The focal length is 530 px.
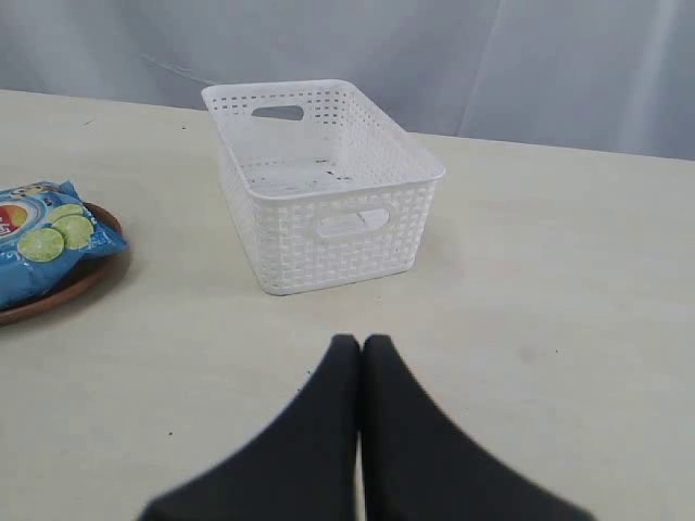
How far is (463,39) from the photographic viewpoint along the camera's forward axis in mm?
837

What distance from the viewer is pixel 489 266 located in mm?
456

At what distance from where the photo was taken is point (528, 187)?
580 mm

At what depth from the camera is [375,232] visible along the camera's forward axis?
0.40 m

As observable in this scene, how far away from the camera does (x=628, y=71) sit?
0.83 m

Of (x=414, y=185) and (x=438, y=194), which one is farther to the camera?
(x=438, y=194)

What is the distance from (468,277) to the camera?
1.448 feet

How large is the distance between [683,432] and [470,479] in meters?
0.34

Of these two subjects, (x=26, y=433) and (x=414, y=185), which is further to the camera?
(x=414, y=185)

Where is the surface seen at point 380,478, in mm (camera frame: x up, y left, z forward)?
(-30, -4, 68)

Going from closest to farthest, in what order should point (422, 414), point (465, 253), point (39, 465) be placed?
point (422, 414) < point (39, 465) < point (465, 253)

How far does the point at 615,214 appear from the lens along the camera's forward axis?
54.5 cm

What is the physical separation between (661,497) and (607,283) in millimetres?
193

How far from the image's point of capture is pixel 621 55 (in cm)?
81.8

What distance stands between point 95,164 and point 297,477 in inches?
21.92

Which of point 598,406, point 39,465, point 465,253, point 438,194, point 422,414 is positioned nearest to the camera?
point 422,414

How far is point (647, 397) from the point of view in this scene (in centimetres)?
35.1

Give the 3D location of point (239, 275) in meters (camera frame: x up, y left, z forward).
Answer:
(-0.028, 0.084, 0.420)

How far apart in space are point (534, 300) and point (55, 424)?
337 mm

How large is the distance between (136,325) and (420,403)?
321 millimetres

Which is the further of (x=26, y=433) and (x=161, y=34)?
(x=161, y=34)

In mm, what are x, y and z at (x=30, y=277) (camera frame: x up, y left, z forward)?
(-25, 208, 356)

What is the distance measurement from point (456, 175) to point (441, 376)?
293 mm
